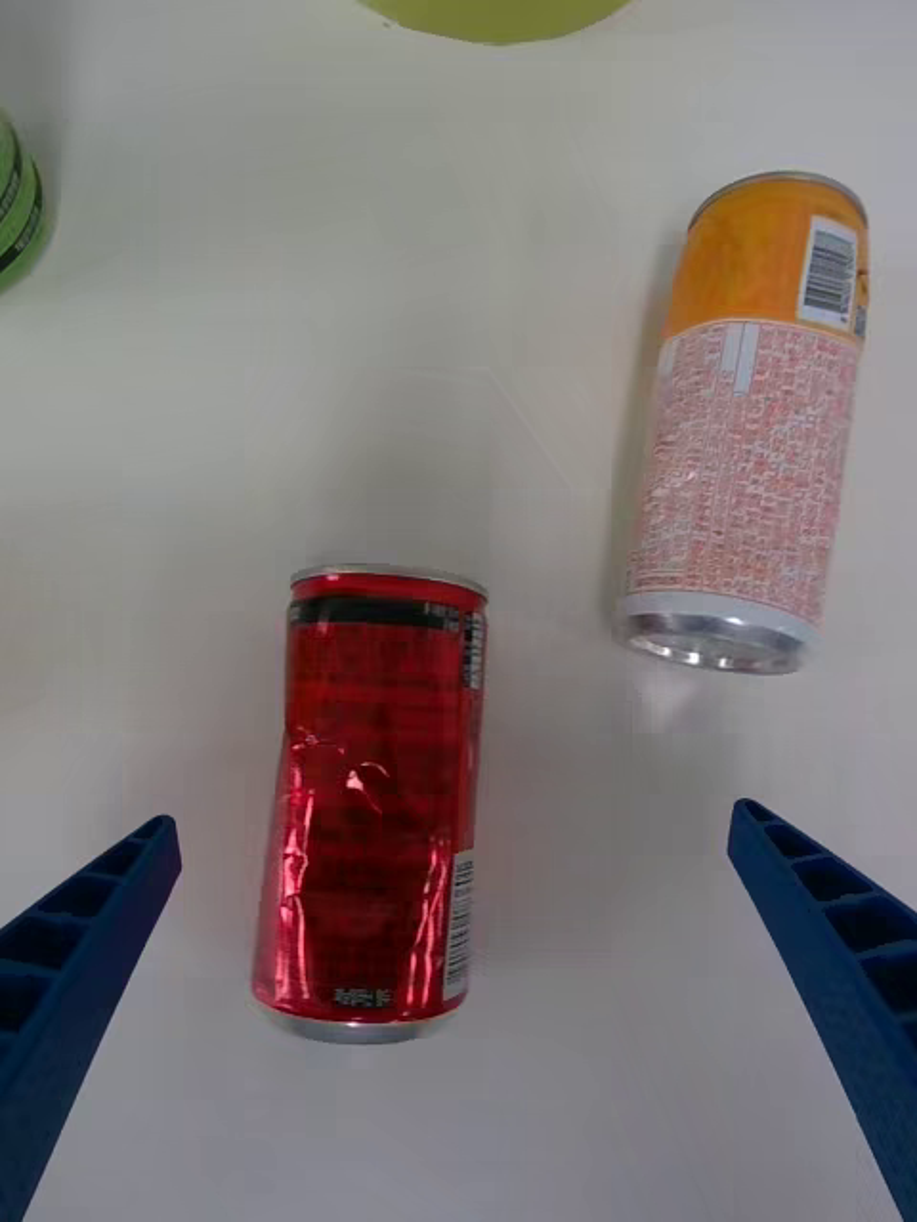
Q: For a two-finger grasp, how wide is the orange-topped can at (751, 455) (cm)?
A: I'd say 5.3 cm.
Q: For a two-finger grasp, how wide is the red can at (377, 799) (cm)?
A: I'd say 4.6 cm.
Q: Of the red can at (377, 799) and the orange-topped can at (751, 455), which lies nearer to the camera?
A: The red can is the nearer one.
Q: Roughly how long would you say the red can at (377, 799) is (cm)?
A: Around 10.2 cm, longest side.
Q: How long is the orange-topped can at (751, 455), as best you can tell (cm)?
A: Around 14.0 cm, longest side.
